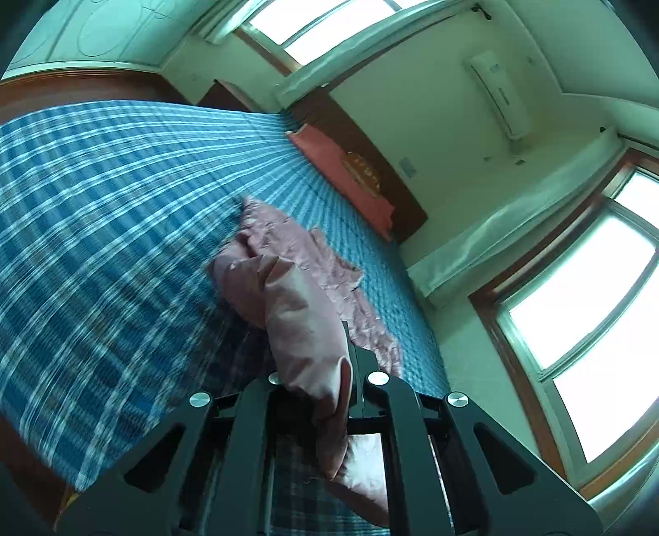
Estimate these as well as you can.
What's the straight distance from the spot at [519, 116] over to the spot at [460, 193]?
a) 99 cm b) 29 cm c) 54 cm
a
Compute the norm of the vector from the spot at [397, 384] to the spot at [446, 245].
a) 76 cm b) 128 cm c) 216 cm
b
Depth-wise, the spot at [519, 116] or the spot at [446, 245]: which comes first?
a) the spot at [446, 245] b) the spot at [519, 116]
a
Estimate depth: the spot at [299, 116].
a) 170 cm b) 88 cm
a
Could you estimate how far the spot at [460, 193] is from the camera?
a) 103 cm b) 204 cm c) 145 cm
b
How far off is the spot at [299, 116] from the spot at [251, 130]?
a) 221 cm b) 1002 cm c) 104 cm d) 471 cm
c
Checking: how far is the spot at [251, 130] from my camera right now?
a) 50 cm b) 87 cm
b
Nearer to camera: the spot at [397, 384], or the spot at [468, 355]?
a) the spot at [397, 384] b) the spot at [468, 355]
a
